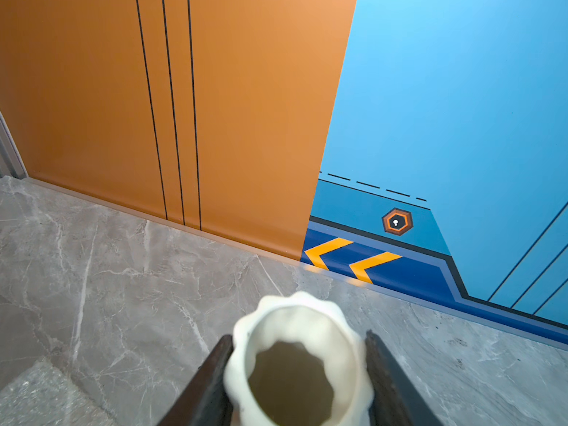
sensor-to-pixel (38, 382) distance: 262 millimeters
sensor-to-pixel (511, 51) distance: 237 millimeters
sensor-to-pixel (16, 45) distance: 408 millimeters
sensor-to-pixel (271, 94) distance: 330 millimeters
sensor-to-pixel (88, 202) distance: 490 millimeters
